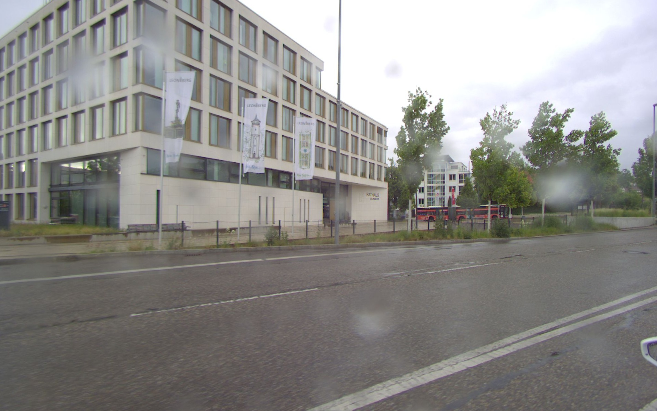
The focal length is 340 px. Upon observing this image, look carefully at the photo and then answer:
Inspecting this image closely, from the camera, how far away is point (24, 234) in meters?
15.6

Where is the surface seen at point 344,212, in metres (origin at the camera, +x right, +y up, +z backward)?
(2.23, -0.69, -55.01)

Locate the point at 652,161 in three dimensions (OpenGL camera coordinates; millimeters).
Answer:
(28288, 3891, -29661)

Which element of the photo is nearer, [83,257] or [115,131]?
[83,257]

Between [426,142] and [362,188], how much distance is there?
44522mm

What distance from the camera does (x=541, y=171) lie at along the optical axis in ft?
65.8

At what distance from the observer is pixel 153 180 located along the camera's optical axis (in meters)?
24.8

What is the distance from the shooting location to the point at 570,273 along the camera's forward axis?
24.5 ft

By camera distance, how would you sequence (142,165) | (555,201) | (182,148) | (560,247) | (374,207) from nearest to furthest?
(560,247) → (142,165) → (182,148) → (374,207) → (555,201)

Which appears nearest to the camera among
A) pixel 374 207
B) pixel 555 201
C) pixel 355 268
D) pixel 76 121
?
pixel 355 268

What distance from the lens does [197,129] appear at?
28.4 m

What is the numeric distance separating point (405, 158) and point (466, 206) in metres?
56.7

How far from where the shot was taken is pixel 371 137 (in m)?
58.3

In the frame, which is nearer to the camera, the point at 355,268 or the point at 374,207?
the point at 355,268

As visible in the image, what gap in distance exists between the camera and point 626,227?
66.5 feet

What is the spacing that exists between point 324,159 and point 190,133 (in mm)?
20473

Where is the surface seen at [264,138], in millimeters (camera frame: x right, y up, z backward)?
(-3774, 3789, -19091)

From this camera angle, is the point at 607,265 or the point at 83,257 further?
the point at 83,257

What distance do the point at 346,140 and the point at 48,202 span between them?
1420 inches

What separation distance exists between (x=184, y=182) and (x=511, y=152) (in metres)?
23.2

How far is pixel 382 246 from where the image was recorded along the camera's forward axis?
11.8m

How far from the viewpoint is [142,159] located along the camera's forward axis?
24.3 metres

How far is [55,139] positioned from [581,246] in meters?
40.2
